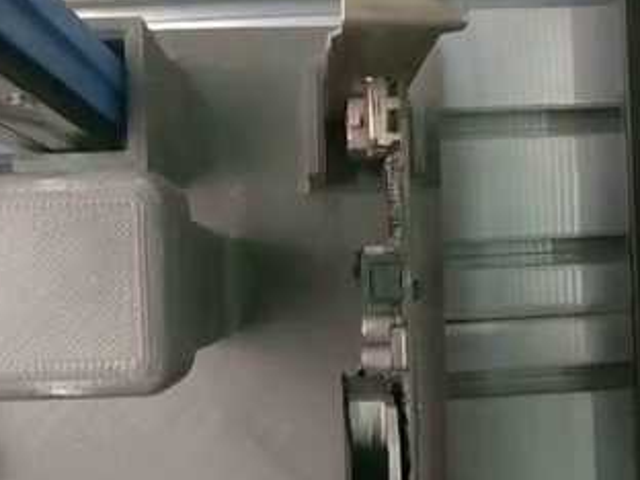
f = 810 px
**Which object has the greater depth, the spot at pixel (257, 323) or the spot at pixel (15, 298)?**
The farther one is the spot at pixel (257, 323).

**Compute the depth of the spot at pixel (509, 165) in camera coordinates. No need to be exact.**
Depth: 10 inches.

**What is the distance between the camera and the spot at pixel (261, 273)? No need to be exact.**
10 inches or so.

